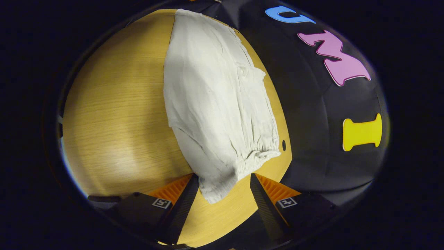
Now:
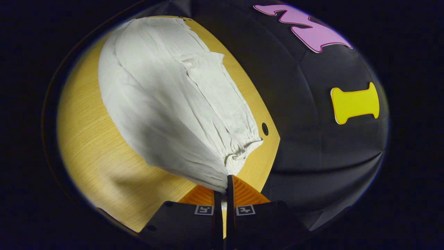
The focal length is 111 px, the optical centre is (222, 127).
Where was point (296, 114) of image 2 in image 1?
[311, 138]
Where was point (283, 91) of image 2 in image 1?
[304, 116]
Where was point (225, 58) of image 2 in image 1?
[265, 77]
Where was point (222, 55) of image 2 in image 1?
[264, 73]
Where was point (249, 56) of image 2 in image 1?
[283, 80]
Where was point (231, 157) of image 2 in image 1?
[255, 153]
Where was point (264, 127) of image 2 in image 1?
[283, 144]
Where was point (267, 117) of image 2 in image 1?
[286, 137]
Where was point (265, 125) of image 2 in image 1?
[284, 142]
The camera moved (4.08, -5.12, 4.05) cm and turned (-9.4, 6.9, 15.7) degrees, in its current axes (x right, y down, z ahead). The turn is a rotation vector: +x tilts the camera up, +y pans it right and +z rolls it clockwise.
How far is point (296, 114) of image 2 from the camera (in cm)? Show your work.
Match in image 1: (311, 138)
Lens distortion: too large to triangulate
Depth ≈ 38.2 cm
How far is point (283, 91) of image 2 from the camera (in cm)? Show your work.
Match in image 1: (304, 116)
Lens distortion: too large to triangulate
Depth ≈ 36.8 cm
